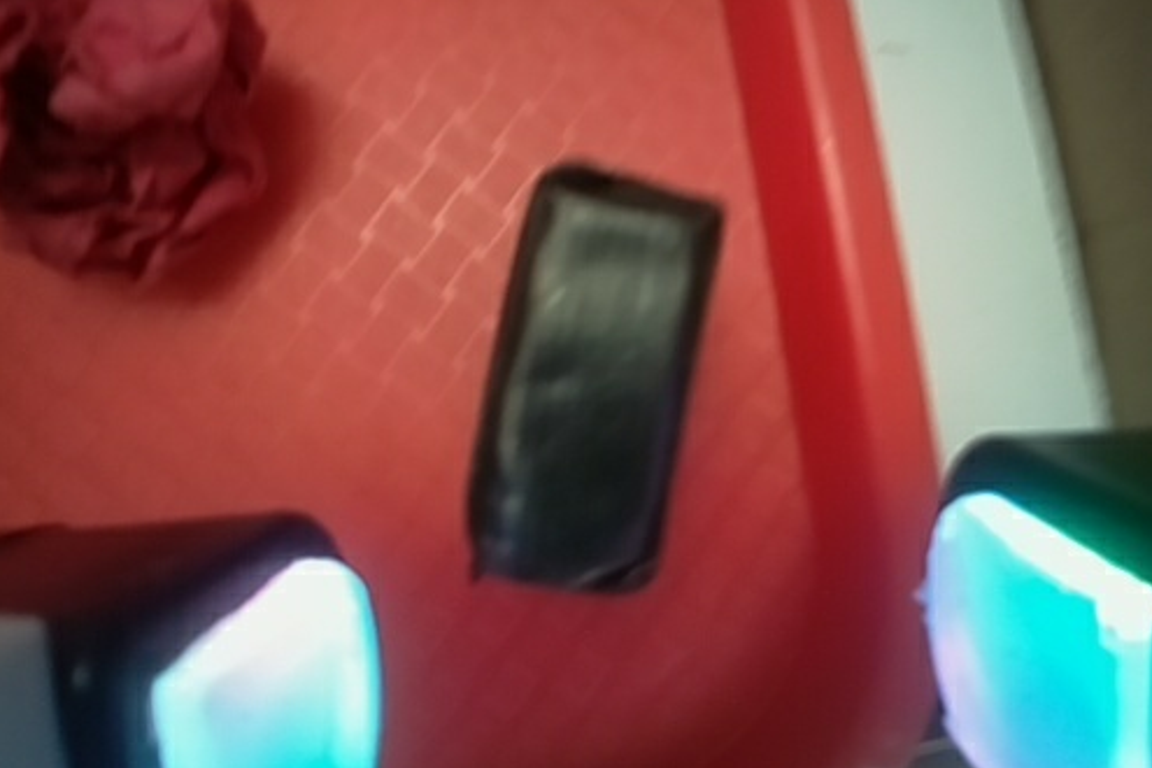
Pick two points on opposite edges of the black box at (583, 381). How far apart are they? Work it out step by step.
True size ≈ 2.2 cm
Edges: (491, 363), (685, 401)
Size in the image = √((685 − 491)² + (401 − 363)²) = 198 px
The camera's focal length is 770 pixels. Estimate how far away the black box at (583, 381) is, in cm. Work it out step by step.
Depth = focal length × true size ÷ size in the image = 770 × 2.2 ÷ 198 = 8.6 cm
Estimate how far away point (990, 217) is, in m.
0.136
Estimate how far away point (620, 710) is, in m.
0.119
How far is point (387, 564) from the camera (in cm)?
11.7
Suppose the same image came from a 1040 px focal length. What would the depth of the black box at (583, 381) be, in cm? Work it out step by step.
Depth = focal length × true size ÷ size in the image = 1040 × 2.2 ÷ 198 = 11.6 cm
